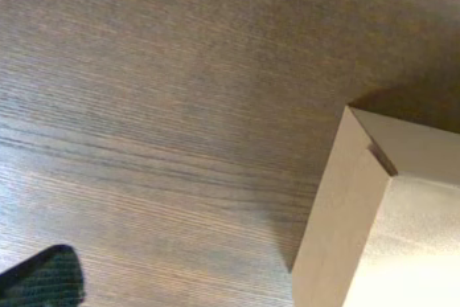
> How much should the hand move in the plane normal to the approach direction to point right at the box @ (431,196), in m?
It's 0.060m right and 0.040m down in the gripper's frame.
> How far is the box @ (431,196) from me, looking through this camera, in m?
That's 0.183m.
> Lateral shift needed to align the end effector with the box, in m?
For the box: 0.060m right.
